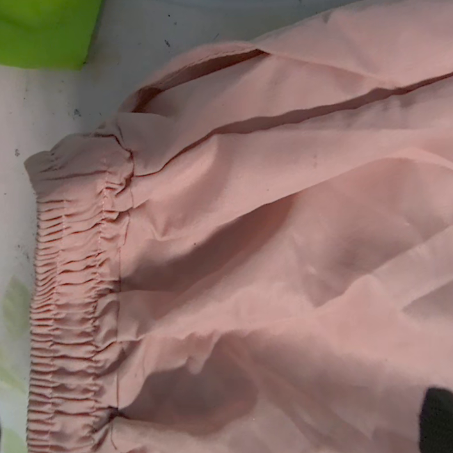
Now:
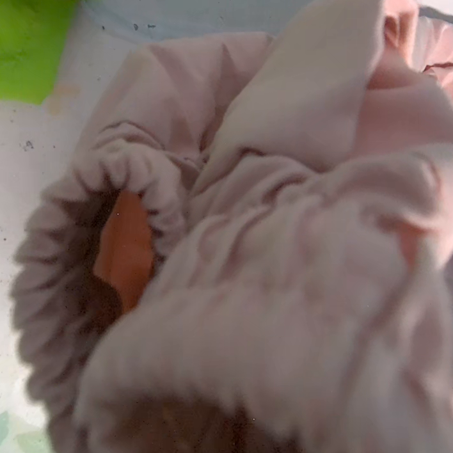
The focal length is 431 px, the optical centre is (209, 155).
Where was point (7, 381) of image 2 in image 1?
hidden
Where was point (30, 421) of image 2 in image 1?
hidden
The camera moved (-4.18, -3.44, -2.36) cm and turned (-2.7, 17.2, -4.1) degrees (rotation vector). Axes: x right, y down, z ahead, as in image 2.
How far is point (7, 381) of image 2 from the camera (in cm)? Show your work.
In image 1: hidden, so can't triangulate
Depth by eye: about 23.6 cm
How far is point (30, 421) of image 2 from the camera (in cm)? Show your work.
In image 1: hidden, so can't triangulate
Depth by eye: about 24.4 cm
